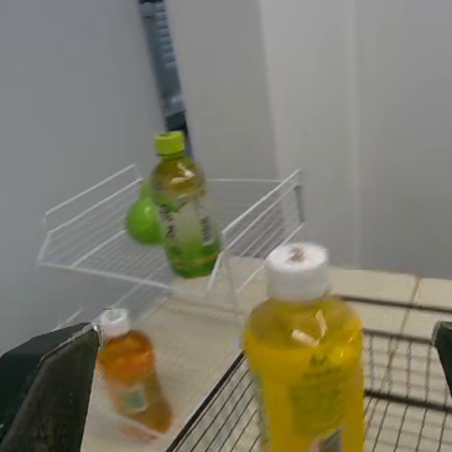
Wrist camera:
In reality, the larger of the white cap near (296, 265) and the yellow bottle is the yellow bottle.
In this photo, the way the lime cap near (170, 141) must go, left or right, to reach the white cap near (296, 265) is right.
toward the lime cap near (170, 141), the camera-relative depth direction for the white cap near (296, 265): farther
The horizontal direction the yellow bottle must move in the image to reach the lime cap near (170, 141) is left.
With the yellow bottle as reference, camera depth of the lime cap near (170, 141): farther.
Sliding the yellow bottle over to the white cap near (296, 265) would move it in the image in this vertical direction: up.
